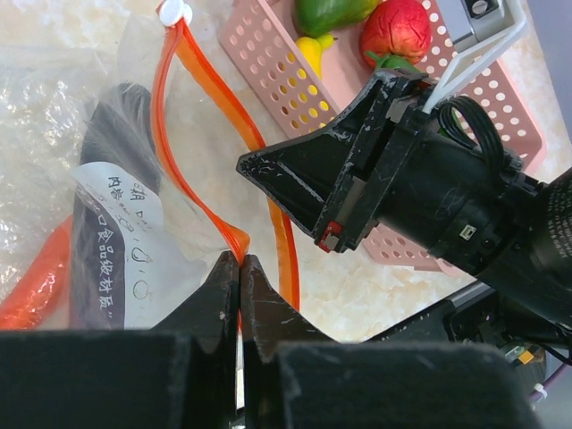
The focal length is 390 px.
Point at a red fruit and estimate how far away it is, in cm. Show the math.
Pixel: (397, 33)
Edge pixels: (361, 35), (430, 29)
Apparent size = sqrt((430 - 361)^2 + (35 - 29)^2) = 69 px
True size ≈ 6.3 cm
Depth = focal length * true size / apparent size = 390 * 6.3 / 69 = 35.6 cm
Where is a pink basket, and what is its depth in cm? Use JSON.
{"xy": [304, 100], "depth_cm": 30.9}
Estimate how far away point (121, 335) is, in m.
0.034
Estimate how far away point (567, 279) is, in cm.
14.4
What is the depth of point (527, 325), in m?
0.407
